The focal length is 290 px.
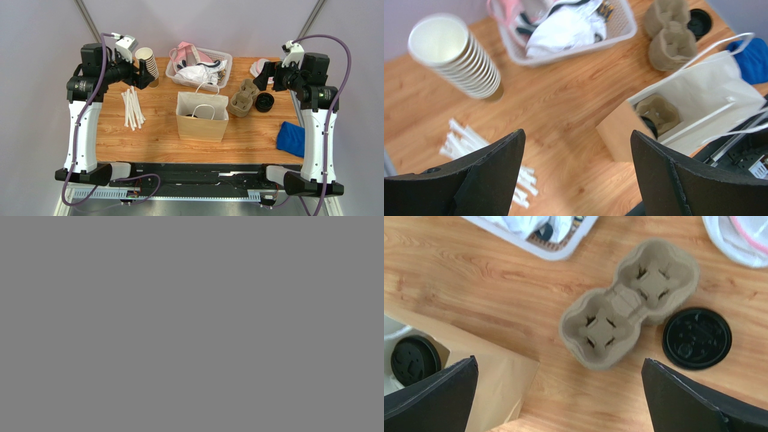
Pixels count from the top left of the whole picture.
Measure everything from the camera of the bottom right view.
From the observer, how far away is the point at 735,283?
497 millimetres

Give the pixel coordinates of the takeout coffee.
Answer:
(415, 360)

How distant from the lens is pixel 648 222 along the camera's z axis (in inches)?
21.42

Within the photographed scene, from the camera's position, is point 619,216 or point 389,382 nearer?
point 389,382

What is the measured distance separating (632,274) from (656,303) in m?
0.057

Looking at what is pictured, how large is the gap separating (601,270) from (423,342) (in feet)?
1.078

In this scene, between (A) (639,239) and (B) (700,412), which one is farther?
(A) (639,239)

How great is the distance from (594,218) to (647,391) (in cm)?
36.3

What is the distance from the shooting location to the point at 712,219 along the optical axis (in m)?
0.475

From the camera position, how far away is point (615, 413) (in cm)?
48.4

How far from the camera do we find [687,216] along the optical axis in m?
0.534

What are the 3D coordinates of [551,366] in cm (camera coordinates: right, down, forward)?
(-4.5, 7.7, 51.7)

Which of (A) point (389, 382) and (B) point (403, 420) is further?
(A) point (389, 382)

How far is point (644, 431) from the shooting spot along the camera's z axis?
1.544ft

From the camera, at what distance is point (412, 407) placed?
8.3cm

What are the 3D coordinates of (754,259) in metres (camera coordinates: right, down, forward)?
(0.280, -0.102, 0.464)

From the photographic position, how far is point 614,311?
1.380ft

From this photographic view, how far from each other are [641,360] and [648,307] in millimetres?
103
